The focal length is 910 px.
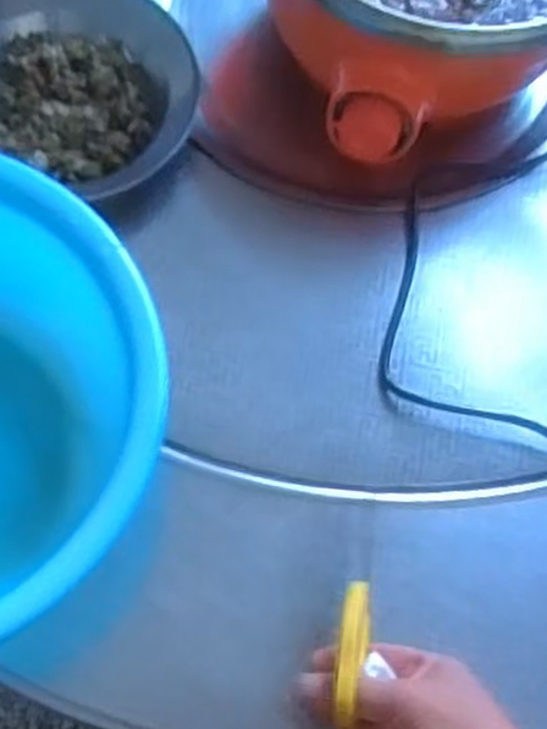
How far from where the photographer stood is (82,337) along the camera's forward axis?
55.7 cm

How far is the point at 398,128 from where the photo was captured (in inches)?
25.36

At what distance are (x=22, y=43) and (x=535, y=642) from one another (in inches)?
21.36

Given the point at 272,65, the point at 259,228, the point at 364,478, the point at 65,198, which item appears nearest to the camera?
the point at 65,198

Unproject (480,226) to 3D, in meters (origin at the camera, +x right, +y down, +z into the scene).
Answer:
(0.147, -0.097, 0.690)

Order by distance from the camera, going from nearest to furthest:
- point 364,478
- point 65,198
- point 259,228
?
point 65,198 → point 364,478 → point 259,228

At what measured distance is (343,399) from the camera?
0.611 meters

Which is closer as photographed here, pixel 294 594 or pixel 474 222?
pixel 294 594

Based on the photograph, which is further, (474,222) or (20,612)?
(474,222)

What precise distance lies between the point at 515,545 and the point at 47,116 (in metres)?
0.437

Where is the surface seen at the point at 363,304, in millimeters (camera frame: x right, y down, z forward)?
(60, -39, 644)

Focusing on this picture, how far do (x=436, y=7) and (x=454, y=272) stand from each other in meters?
0.173

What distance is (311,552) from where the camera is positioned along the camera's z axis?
57.1cm

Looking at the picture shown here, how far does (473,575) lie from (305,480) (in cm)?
11.9

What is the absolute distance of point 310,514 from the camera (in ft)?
1.893

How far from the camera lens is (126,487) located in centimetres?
46.8

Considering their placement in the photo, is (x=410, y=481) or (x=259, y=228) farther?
(x=259, y=228)

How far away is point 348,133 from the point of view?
2.127ft

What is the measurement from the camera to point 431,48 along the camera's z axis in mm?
645

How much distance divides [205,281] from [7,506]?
0.679 ft

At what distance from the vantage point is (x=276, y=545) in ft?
1.874

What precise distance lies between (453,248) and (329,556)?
0.246 m

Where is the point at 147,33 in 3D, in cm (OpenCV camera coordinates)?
(-9.4, -23.8, 68.3)
